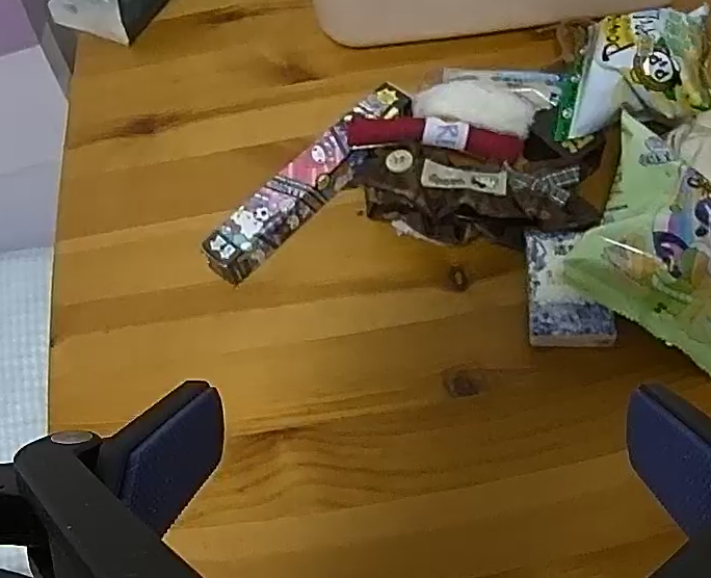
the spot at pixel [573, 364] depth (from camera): 41.5 cm
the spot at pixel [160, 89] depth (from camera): 54.4 cm
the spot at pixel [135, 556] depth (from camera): 7.6 cm
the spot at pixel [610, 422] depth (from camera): 39.7 cm
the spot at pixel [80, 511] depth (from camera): 8.4 cm
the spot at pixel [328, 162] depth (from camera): 46.7 cm
